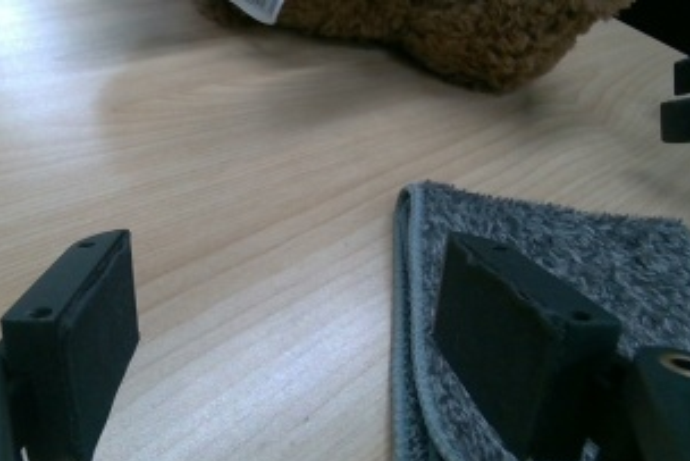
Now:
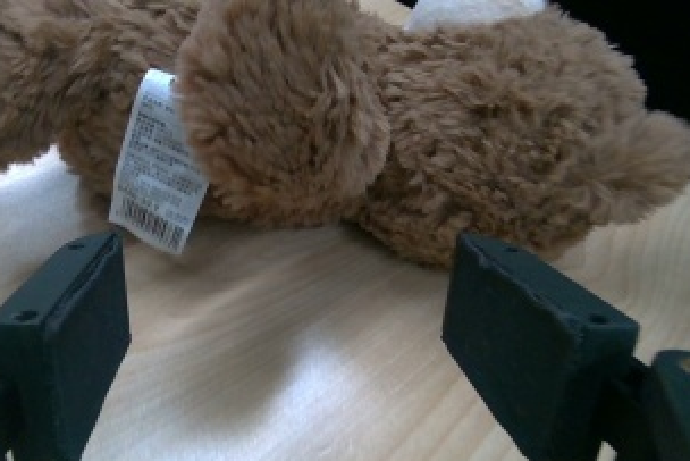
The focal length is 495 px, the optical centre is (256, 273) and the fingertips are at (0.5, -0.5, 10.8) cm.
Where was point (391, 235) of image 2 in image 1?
[425, 37]
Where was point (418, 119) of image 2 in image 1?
out of view
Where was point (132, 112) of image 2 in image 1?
out of view
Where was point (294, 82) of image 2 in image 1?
out of view
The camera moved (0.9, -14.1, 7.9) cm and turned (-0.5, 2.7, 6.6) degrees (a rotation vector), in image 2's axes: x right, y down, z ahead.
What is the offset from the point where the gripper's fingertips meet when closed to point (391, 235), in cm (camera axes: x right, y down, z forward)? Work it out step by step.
In image 1: (425, 37)
Lens distortion: small
Corrected for the turn = (425, 37) rotated by (0.5, -2.7, -6.6) degrees = (372, 19)
Disparity in y = 19 - 235 = -216 px
Pixels from centre = 19 - 273 = -254 px
Depth = (focal length * move down - pixels from centre * move ahead) / disparity = (495 * (-14.1) - (-254) * 7.9) / (-216) = (-6979.5 - (-2006.6)) / (-216) = -4972.9 / (-216) = 23.0 cm
Right of the camera = (x - centre x) * depth / focal length = (391 - 256) * 23.0 / 495 = 6.3 cm
Down from the camera = (y - centre y) * depth / focal length = (235 - 273) * 23.0 / 495 = -1.8 cm
Offset = (right, down, depth) - fingertips = (6.3, -1.8, 23.0) - (0.5, -0.5, 10.8) = (5.8, -1.3, 12.2) cm
Would closing now pinch that exact spot? no
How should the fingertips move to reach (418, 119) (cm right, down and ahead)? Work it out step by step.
In image 1: out of view, so can't triangulate
Depth by eye: about 19.0 cm
Right of the camera = (x - centre x) * depth / focal length = (418 - 256) * 19.0 / 495 = 6.2 cm
Down from the camera = (y - centre y) * depth / focal length = (119 - 273) * 19.0 / 495 = -5.9 cm
Offset = (right, down, depth) - fingertips = (6.2, -5.9, 19.0) - (0.5, -0.5, 10.8) = (5.7, -5.4, 8.2) cm
Would closing now pinch that exact spot? no
